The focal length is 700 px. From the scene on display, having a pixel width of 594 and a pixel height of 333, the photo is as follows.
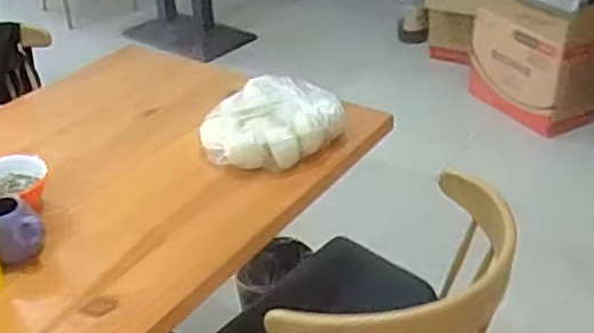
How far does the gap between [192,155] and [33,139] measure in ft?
1.110

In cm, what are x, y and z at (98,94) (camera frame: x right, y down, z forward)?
(-44.8, -16.2, 157.5)

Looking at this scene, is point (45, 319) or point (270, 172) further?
point (270, 172)

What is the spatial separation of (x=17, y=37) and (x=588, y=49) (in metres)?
1.992

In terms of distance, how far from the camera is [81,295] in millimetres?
1078

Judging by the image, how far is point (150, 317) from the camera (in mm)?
1062

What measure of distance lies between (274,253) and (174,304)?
798 mm

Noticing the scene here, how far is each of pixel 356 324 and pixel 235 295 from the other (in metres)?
0.845

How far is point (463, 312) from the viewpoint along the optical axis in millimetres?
1086

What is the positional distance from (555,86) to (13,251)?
2.156 metres

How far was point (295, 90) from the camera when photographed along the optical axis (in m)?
1.385

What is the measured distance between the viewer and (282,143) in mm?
1323

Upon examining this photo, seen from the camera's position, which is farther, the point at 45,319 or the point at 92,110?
the point at 92,110

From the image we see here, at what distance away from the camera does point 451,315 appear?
107.6cm

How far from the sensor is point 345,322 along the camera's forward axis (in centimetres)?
108.1

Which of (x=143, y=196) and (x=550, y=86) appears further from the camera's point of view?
(x=550, y=86)

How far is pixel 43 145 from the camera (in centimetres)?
144.7

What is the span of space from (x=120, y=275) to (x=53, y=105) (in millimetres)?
574

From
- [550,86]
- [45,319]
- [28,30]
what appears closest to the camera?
[45,319]

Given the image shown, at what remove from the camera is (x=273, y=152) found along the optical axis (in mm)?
1324

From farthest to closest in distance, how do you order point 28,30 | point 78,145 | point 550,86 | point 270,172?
point 550,86
point 28,30
point 78,145
point 270,172

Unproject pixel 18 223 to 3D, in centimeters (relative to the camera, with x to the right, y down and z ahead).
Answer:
(-44.1, 9.1, 110.0)

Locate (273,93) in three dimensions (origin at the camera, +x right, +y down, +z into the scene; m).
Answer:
(-0.048, -0.146, 1.411)
